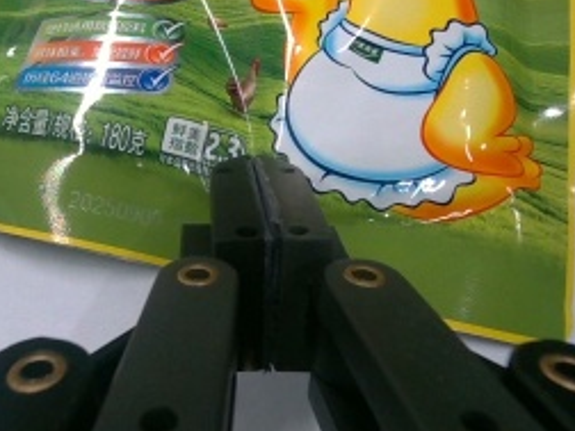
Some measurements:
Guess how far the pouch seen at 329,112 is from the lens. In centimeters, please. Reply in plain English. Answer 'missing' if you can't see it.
Its depth is about 11.0 cm.
